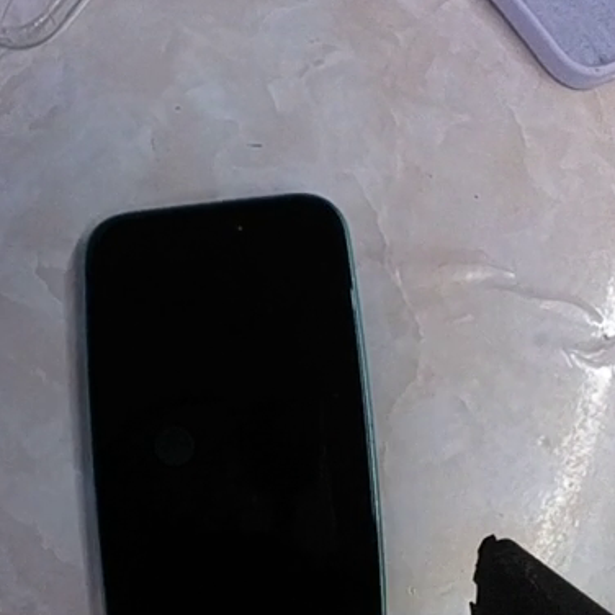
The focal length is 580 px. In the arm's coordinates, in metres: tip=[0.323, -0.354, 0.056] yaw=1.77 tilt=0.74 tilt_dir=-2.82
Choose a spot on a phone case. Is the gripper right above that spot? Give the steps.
Phone case: at (584, 7)
Where the gripper would land: (250, 547)
Error right in the picture ≈ 0.133 m
Error up in the picture ≈ 0.172 m
Picture right, in the arm's axes = (cos(yaw), sin(yaw)) = (cos(1.77), sin(1.77)) = (-0.198, 0.980)
Picture up, in the arm's axes = (-sin(yaw), cos(yaw)) = (-0.980, -0.198)
Move = error right × picture right + error up × picture up = 0.133 × (-0.198, 0.980) + 0.172 × (-0.980, -0.198) = (-0.195, 0.096) m
Goal = tip + move = (0.323, -0.354) + (-0.195, 0.096) = (0.128, -0.258) m
Distance to move = √((-0.195)² + 0.096²) = 0.217 m
Lined up (within 0.02 m)? 0.217 ≥ 0.02, so no
